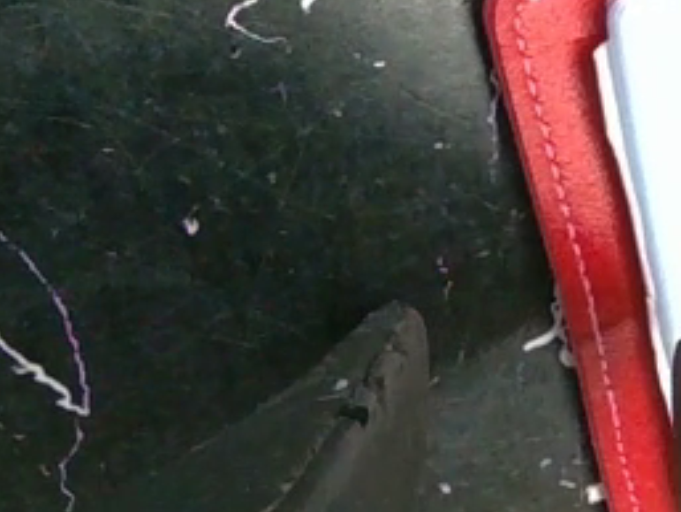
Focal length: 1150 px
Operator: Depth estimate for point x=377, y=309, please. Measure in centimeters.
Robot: 15.0 cm
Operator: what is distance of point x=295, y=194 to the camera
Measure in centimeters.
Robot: 13.9 cm
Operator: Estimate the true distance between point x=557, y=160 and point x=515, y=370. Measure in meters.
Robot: 0.035 m
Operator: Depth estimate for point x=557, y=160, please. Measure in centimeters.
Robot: 14.1 cm
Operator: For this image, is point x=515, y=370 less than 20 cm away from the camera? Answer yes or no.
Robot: yes
